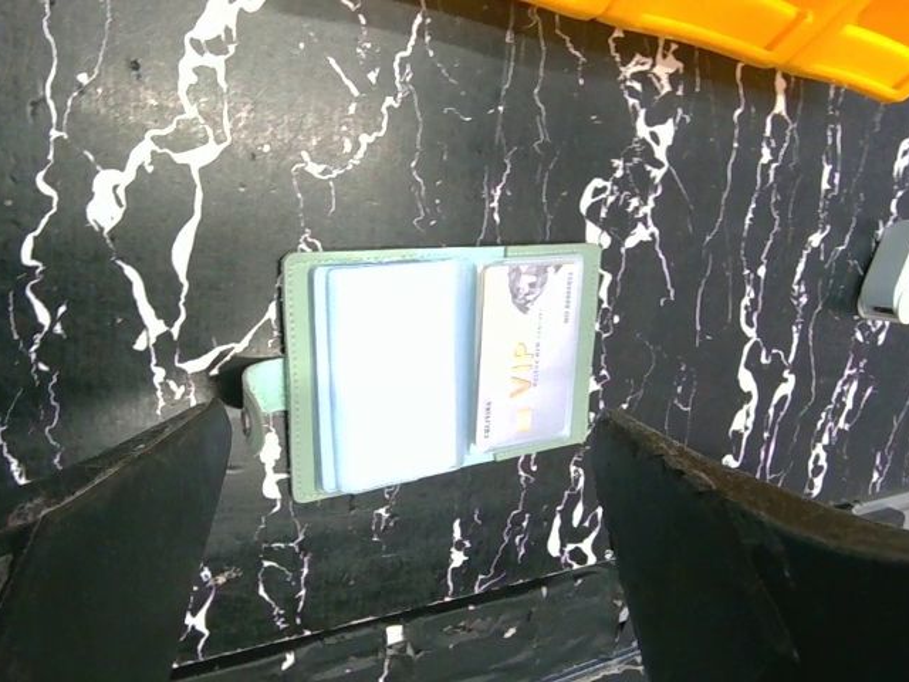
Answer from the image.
1. What's the spacing between the jaw tips and the orange bin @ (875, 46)? (Unit: centimetres) Return JSON.
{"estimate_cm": 32.7}
2. How big is the sideways gap from the hand to the credit card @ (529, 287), and which way? (Unit: centimetres) Return JSON. Use signs: + is right.
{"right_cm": 5.5}
3. How much does the wrist need to advance for the fingertips to be even with the credit card? (Unit: centimetres) Return JSON.
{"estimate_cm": 12.1}
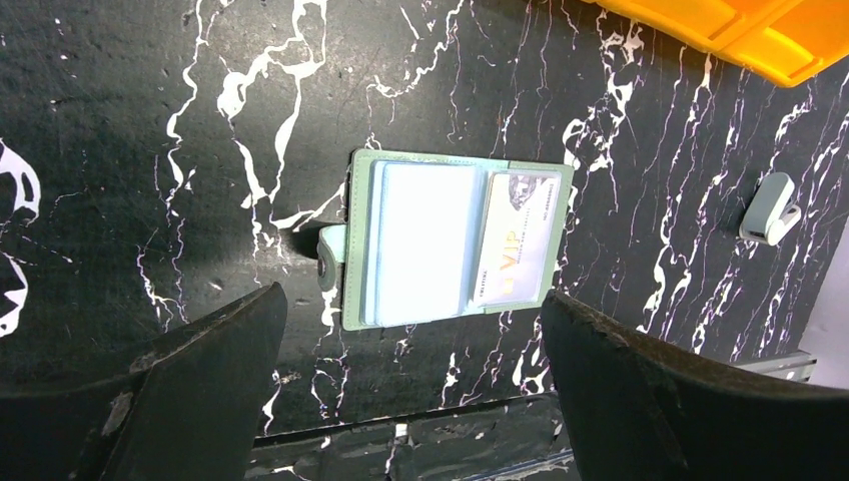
4. What's the spacing between the jaw tips and the credit card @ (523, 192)? (Unit: centimetres) Return JSON.
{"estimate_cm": 15.6}
5. How big is the sideways gap from the hand to the orange bin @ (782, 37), and which way? (Unit: centimetres) Return JSON. Use signs: + is right.
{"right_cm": 25.4}
6. How much does the wrist need to advance for the fingertips to be even with the orange bin? (Unit: centimetres) Return JSON.
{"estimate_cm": 21.6}
